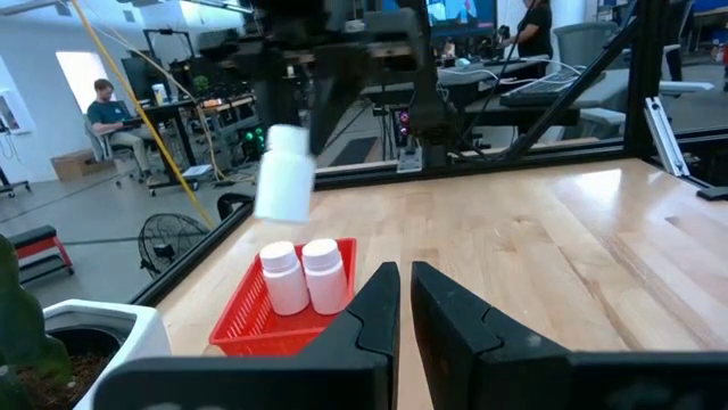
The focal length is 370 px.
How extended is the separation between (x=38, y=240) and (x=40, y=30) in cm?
312.8

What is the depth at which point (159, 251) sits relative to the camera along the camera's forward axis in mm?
1611

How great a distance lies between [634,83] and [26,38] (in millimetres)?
6007

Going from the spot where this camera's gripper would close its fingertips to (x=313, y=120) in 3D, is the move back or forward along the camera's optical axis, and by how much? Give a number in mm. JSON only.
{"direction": "forward", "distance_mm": 157}

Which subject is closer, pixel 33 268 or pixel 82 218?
pixel 33 268

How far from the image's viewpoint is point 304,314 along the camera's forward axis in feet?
1.26

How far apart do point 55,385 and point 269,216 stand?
0.16 metres

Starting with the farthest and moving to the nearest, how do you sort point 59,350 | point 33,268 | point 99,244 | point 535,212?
1. point 99,244
2. point 33,268
3. point 535,212
4. point 59,350

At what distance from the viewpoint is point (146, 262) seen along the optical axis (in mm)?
1795

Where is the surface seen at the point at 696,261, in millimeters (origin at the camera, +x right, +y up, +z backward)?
(331, -52, -366)

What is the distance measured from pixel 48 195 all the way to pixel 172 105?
2474 millimetres

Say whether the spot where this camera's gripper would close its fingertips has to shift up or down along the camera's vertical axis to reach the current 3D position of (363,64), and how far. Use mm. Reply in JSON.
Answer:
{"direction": "up", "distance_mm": 125}

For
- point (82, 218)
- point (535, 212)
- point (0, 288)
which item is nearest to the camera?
point (0, 288)

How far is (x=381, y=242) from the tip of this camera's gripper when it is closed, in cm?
40.8

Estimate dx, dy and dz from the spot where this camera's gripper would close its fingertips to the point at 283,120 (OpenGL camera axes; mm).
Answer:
(-76, 90, -183)

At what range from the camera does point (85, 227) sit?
134.94 inches

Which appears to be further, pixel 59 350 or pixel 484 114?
pixel 484 114

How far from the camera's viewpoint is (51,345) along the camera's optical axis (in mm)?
206

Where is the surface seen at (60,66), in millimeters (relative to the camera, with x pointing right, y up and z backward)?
(-3793, 1766, -4511)

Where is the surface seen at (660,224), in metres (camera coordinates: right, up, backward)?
(0.355, -0.019, -0.441)

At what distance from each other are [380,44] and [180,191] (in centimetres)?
432.4

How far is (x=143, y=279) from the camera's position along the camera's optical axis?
2.37m

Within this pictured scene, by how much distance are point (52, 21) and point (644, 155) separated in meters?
6.10

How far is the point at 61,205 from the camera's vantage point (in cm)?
426.8

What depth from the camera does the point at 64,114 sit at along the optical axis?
4.58 meters

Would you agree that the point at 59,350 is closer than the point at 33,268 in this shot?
Yes

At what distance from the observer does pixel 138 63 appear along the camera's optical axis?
3818mm
